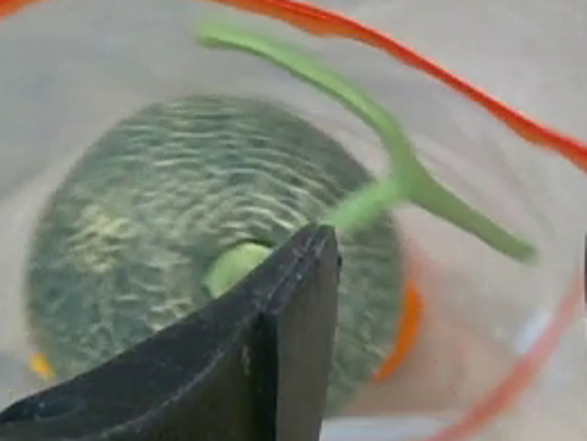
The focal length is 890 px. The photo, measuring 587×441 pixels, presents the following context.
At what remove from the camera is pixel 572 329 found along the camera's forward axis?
0.402 meters

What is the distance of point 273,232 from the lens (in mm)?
227

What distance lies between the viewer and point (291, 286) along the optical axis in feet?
0.376

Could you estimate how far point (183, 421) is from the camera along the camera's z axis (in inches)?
2.95

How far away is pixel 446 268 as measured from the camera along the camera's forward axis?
16.93 inches

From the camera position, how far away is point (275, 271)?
0.403 ft

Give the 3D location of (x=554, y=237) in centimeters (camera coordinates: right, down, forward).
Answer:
(12.6, 0.9, 41.6)

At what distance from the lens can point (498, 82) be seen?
44.9 cm

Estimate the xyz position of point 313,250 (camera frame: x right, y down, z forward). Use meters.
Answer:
(0.003, 0.004, 0.130)

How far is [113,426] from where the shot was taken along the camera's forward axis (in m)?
0.070

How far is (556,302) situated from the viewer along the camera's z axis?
0.407 metres
